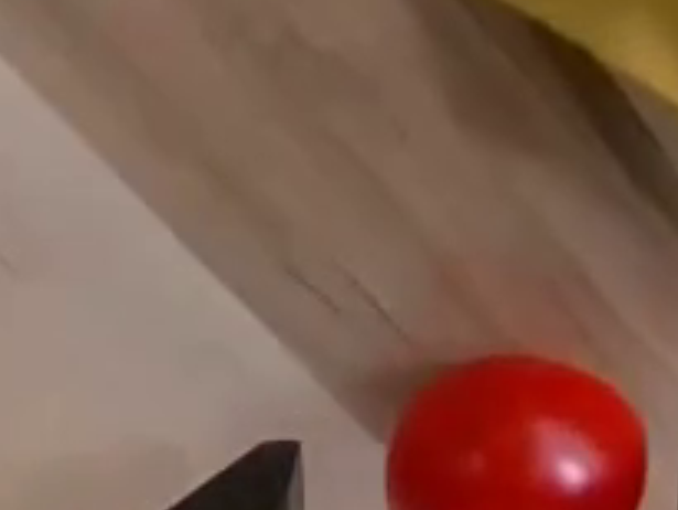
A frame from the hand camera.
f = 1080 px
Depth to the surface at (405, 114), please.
106 millimeters.
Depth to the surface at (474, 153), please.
107 millimeters.
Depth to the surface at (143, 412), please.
122 millimeters.
